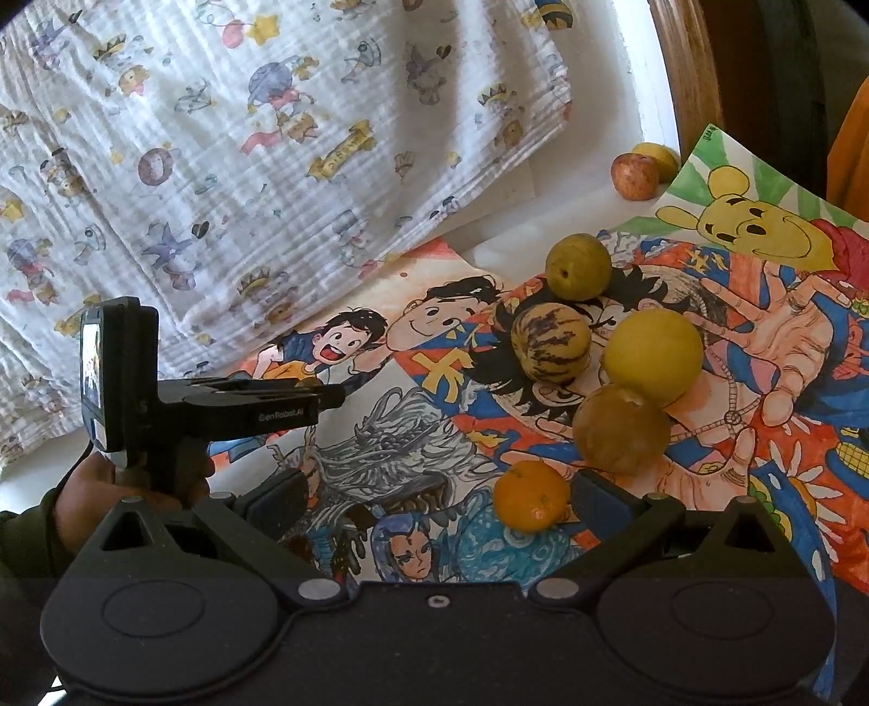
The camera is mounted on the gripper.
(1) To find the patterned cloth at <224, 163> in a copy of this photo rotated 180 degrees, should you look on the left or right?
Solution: Right.
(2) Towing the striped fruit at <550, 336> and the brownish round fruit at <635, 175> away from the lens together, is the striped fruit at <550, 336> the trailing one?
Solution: Yes.
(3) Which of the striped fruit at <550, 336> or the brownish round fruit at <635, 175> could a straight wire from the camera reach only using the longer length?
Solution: The brownish round fruit.
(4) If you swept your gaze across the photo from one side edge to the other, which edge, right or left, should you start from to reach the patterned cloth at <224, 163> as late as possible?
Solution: Right.
